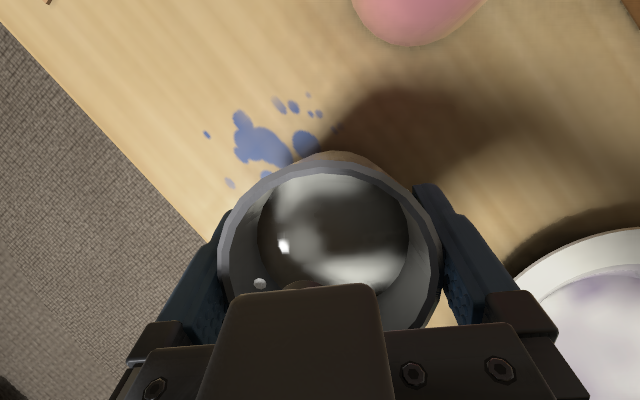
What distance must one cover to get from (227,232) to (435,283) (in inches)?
2.58

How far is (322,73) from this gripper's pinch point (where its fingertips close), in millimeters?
86

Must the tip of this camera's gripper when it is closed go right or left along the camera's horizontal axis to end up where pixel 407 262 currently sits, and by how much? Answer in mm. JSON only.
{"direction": "right", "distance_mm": 31}

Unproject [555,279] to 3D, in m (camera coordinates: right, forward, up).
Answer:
(0.133, 0.158, -0.045)

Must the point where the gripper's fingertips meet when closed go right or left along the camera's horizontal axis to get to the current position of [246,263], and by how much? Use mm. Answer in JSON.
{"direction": "left", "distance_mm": 32}

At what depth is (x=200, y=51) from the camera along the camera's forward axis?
0.540ft

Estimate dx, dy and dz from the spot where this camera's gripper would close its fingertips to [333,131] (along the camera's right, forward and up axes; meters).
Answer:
(0.004, 0.040, 0.047)

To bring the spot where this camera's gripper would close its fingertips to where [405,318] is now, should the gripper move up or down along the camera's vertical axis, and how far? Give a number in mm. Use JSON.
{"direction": "down", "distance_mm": 34}

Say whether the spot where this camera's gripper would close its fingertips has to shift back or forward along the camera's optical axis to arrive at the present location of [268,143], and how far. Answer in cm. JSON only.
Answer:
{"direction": "forward", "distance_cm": 4.5}

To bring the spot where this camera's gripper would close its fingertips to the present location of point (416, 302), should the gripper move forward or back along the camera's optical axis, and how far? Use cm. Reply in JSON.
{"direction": "back", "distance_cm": 3.5}

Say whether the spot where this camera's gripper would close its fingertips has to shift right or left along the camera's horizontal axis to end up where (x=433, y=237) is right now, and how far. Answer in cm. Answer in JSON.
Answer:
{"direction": "right", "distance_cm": 2.9}

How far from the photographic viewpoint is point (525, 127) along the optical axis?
15.9cm

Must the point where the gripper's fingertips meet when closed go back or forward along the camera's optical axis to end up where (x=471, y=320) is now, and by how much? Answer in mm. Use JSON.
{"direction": "back", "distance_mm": 56}

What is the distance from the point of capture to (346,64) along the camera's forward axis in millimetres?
160

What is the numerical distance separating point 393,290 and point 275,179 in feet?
0.23

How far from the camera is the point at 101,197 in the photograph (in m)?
1.11

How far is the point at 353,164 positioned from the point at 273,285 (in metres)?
0.07

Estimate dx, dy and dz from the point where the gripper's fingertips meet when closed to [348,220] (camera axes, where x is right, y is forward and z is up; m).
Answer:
(0.007, -0.012, -0.003)

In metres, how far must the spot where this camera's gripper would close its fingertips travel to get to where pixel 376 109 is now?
0.07

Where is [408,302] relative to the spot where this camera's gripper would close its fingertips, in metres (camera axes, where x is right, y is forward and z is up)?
(0.027, -0.029, -0.031)
